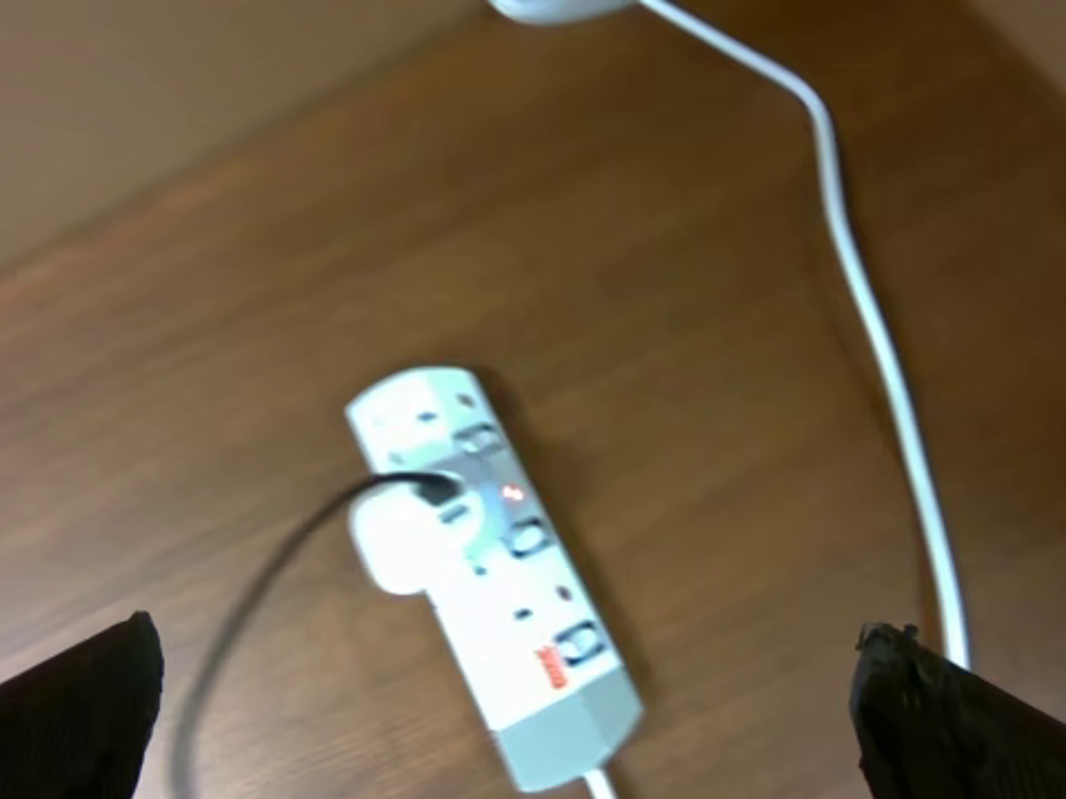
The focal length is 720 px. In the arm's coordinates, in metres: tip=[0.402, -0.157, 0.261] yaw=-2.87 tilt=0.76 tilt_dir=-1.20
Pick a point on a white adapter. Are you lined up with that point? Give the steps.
White adapter: at (467, 551)
Going straight down, the gripper lands at: (561, 648)
Gap right in the image ≈ -0.040 m
Gap up in the image ≈ 0.040 m
Image right, in the arm's axes = (cos(yaw), sin(yaw)) = (cos(-2.87), sin(-2.87)) = (-0.963, -0.268)
Image up, in the arm's axes = (-sin(yaw), cos(yaw)) = (0.268, -0.963)
Move = gap right × image right + gap up × image up = -0.040 × (-0.963, -0.268) + 0.040 × (0.268, -0.963) = (0.049, -0.028) m
New position = tip + move = (0.402, -0.157) + (0.049, -0.028) = (0.451, -0.185) m
Distance to move = √(0.049² + (-0.028)²) = 0.056 m
Lined up (within 0.02 m)? 0.056 ≥ 0.02, so no
